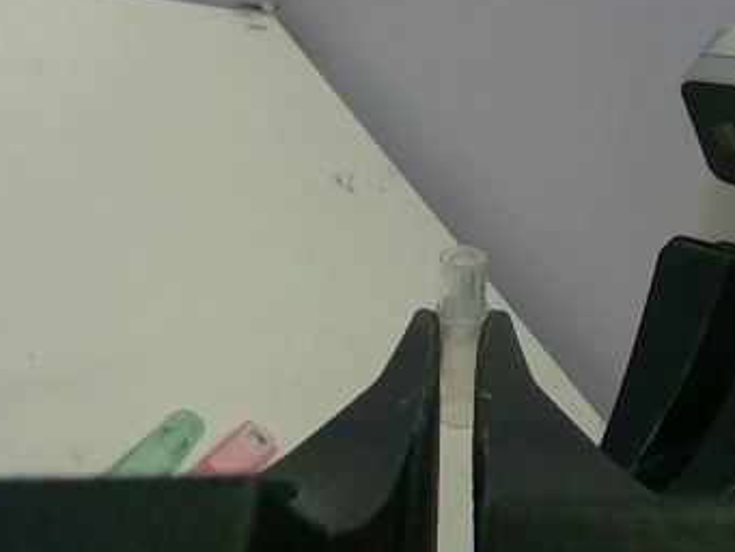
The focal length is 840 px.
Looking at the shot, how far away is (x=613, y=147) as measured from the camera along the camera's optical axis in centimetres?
77.3

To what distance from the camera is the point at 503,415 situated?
99 millimetres

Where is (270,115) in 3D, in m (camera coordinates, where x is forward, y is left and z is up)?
(0.811, 0.089, 0.152)

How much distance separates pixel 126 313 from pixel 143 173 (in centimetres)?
14.4

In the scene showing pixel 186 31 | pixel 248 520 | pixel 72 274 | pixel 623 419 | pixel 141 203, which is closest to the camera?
pixel 248 520

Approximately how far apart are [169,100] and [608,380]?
0.48 meters

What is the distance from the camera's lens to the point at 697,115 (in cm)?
21.3

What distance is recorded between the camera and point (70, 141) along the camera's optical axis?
63.3 centimetres

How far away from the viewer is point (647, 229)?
762mm

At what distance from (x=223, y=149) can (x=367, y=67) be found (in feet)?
0.89

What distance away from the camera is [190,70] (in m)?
0.79

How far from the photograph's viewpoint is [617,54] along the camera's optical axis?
75.8cm

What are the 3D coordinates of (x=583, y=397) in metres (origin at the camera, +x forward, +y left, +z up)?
(0.778, -0.203, -0.115)

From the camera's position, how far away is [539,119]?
0.82 metres

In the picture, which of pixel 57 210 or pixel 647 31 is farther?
pixel 647 31

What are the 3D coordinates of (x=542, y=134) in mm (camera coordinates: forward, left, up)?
(817, -174, 141)

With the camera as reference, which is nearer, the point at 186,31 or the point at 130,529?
the point at 130,529

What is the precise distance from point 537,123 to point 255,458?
0.46 metres

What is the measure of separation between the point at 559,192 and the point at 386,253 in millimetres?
189

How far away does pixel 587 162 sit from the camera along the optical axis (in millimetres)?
791

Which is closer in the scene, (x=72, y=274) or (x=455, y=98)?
(x=72, y=274)

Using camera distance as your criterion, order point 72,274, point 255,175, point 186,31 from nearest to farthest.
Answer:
point 72,274, point 255,175, point 186,31

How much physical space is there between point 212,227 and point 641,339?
47.7cm
